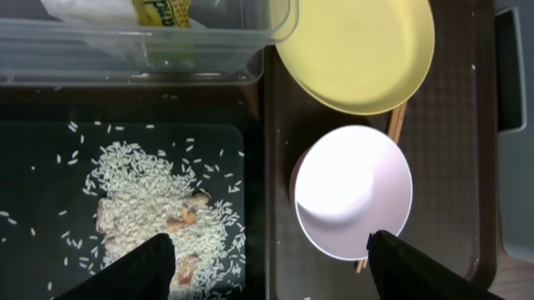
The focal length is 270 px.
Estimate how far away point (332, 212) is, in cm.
28.0
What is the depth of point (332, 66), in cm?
28.2
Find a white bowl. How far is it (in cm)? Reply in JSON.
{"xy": [350, 192], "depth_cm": 28.7}
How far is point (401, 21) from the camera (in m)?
0.30
